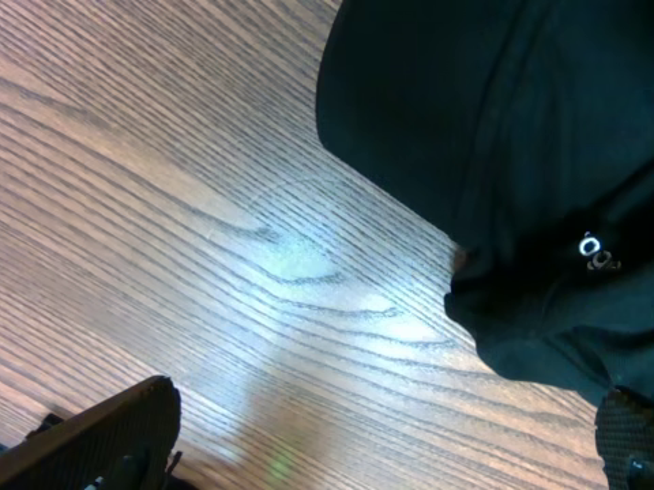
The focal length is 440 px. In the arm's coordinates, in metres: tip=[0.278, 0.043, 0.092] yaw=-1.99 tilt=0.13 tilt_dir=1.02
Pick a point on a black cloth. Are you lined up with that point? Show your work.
Black cloth: pixel (570, 123)
Spot straight below the gripper: (420, 224)
Offset right in the image ~ 0.051 m
Offset up in the image ~ 0.046 m
Image right, in the arm's axes = (cos(yaw), sin(yaw)) = (cos(-1.99), sin(-1.99)) = (-0.407, -0.913)
Image up, in the arm's axes = (-sin(yaw), cos(yaw)) = (0.913, -0.407)
Move = offset right * image right + offset up * image up = 0.051 * (-0.407, -0.913) + 0.046 * (0.913, -0.407) = (0.021, -0.065) m
Target = tip + move = (0.278, 0.043) + (0.021, -0.065) = (0.299, -0.022) m
Length of the move = sqrt(0.021**2 + (-0.065)**2) = 0.068 m
Lined up (within 0.02 m)? 0.068 >= 0.02, so no
